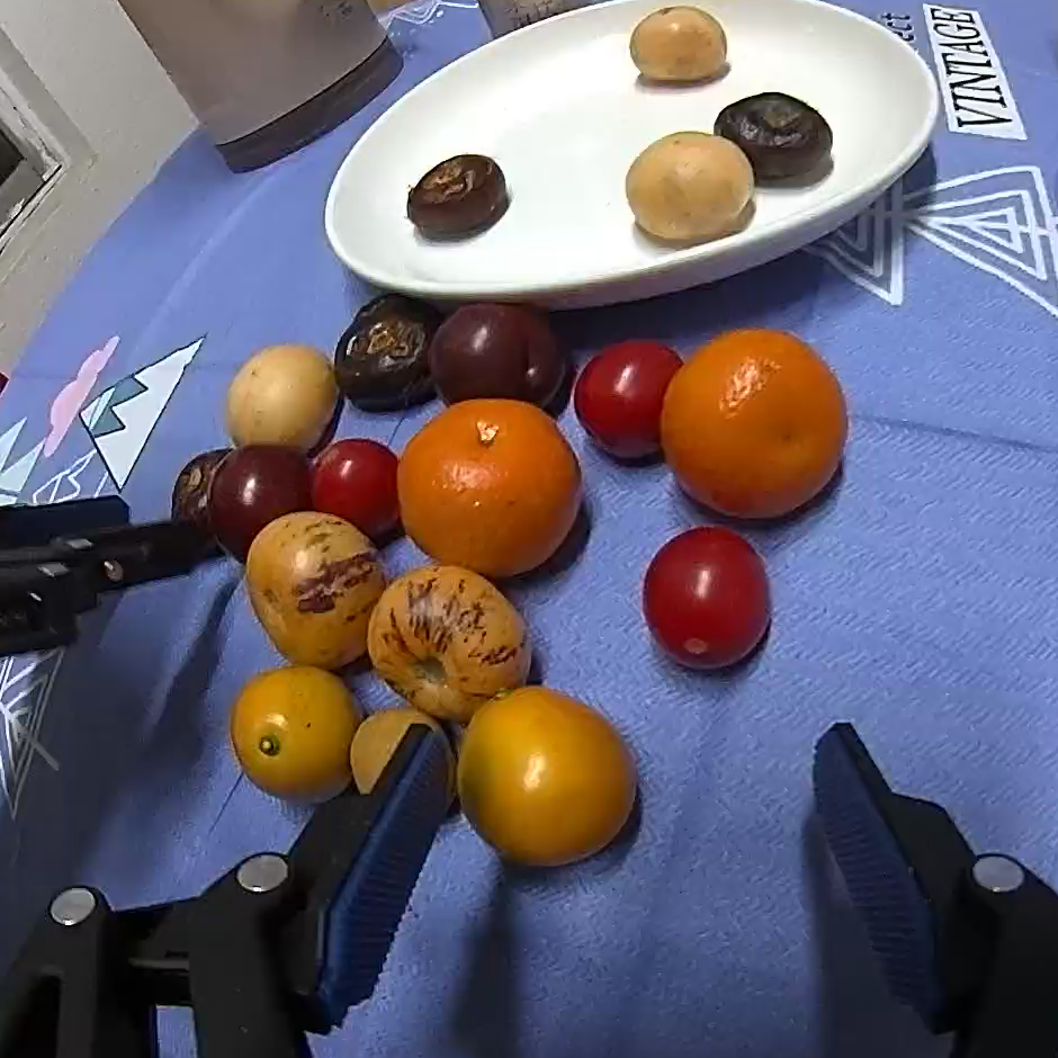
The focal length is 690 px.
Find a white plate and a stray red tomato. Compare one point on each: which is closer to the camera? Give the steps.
White plate: at (555, 100), depth ≈ 29.6 cm
Stray red tomato: at (705, 582), depth ≈ 15.0 cm
Comparison: 15.0 < 29.6
Closer: stray red tomato
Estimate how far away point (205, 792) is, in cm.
18.5
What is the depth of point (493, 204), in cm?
24.6
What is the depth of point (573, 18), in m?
0.29
